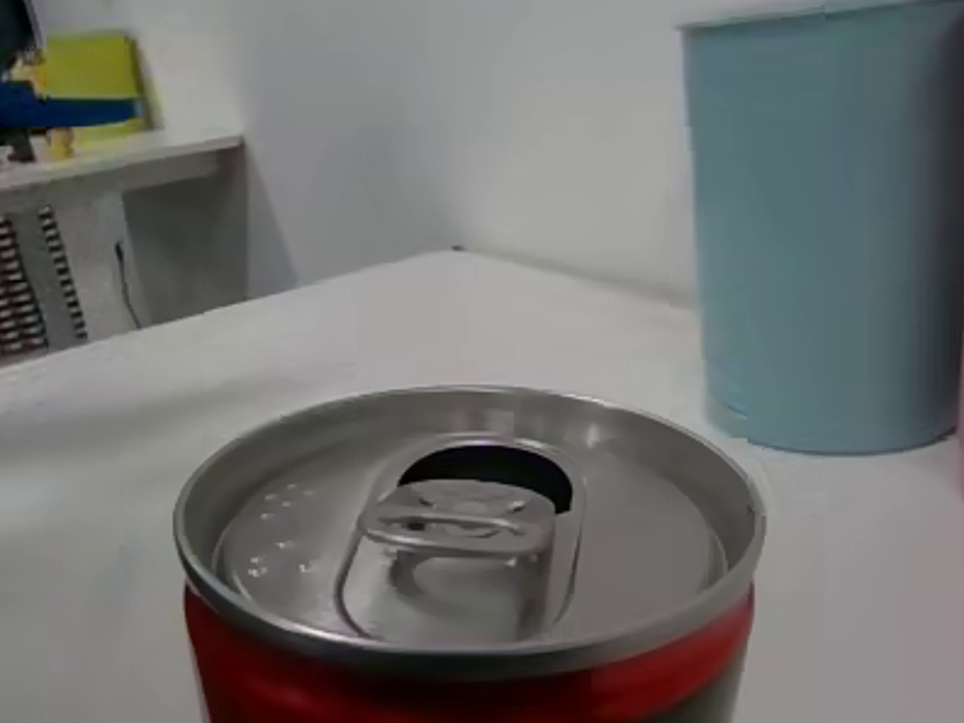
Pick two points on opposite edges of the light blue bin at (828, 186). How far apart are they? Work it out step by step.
True size: about 21.8 cm
Opposite edges: (828, 7), (856, 452)
Apparent size = sqrt((856 - 828)^2 + (452 - 7)^2) = 446 px
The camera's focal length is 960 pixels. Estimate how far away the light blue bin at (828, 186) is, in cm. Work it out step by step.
Depth = focal length * true size / apparent size = 960 * 21.8 / 446 = 46.9 cm
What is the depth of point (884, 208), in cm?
44.6
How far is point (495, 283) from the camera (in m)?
0.932
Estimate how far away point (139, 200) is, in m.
2.573
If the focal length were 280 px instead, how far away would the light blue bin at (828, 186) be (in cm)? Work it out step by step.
Depth = focal length * true size / apparent size = 280 * 21.8 / 446 = 13.7 cm
